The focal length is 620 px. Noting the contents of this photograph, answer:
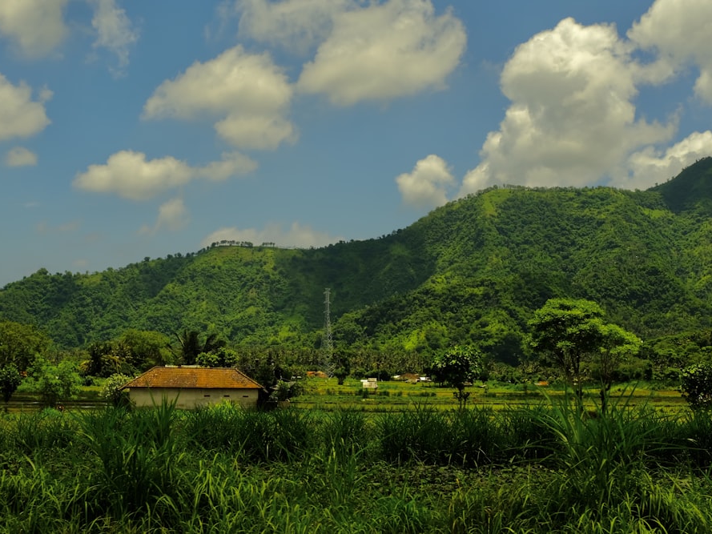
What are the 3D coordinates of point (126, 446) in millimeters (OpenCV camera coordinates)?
(-2376, 1863, 6465)

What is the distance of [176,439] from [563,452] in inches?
169

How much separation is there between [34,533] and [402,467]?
440 centimetres

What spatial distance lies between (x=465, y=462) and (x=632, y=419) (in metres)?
2.72

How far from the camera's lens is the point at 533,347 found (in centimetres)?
4313

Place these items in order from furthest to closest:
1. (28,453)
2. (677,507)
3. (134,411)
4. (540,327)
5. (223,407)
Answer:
(540,327), (223,407), (28,453), (134,411), (677,507)

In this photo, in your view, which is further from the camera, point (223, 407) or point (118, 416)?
point (223, 407)

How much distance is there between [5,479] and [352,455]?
12.8ft

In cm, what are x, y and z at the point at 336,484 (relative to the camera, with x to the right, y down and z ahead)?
(-22, 244, 698)

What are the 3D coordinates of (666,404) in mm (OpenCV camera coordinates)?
(20962, 9303, 41956)

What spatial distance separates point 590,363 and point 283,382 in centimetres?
4404

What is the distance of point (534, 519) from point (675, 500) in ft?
4.44

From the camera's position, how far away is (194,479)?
664cm

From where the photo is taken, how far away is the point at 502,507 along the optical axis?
6.27m

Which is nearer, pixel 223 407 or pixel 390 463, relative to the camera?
pixel 390 463

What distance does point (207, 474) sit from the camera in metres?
6.57

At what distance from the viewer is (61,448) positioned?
8554mm

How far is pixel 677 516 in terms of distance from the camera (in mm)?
5818

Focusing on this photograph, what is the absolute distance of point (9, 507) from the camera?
264 inches

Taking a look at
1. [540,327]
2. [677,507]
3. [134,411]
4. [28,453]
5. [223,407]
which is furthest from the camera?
[540,327]

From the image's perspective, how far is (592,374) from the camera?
233 ft

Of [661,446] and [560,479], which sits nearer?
[560,479]

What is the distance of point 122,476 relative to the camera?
642cm
